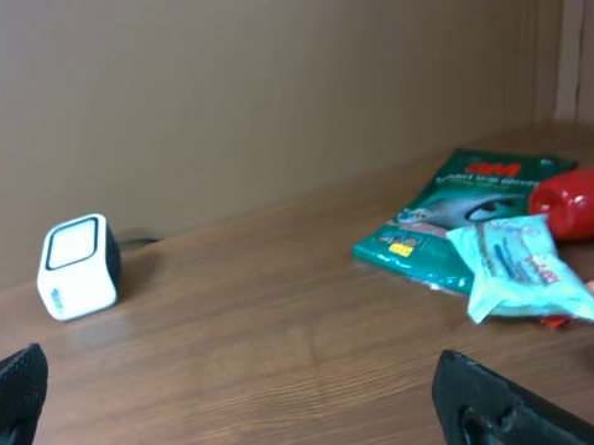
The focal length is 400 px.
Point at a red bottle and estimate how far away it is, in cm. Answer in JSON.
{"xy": [588, 198], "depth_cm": 33.8}
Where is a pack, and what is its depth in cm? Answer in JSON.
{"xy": [475, 192], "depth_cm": 46.8}
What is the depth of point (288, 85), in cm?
56.7
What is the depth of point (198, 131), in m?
0.580
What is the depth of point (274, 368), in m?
0.340
